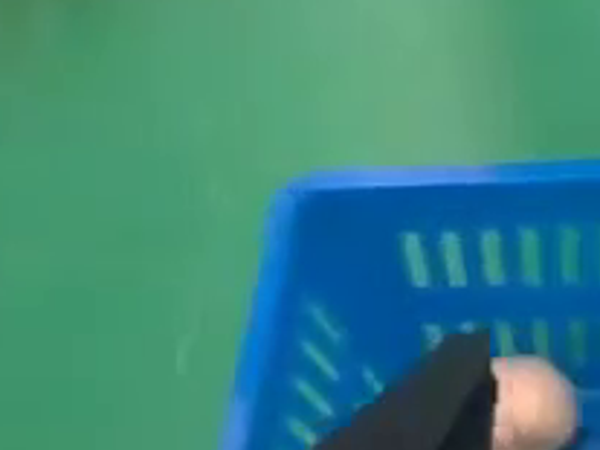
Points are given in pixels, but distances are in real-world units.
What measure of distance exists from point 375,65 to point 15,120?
102mm

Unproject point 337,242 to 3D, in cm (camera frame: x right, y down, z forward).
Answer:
(0.8, 0.3, 17.1)

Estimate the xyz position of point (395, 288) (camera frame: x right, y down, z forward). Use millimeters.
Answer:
(19, 12, 184)

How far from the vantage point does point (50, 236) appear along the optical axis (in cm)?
26.0

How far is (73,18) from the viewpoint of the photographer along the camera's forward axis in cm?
30.7

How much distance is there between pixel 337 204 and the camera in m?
0.167

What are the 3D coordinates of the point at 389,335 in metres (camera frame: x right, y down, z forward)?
(0.018, 0.022, 0.185)

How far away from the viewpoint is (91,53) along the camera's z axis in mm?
296

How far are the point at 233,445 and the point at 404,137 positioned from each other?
0.127 metres

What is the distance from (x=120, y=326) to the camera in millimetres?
238

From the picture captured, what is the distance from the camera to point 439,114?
0.252m

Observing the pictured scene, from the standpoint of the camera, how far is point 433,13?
273mm

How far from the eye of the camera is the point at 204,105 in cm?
27.4

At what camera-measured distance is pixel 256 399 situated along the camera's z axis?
0.484 feet
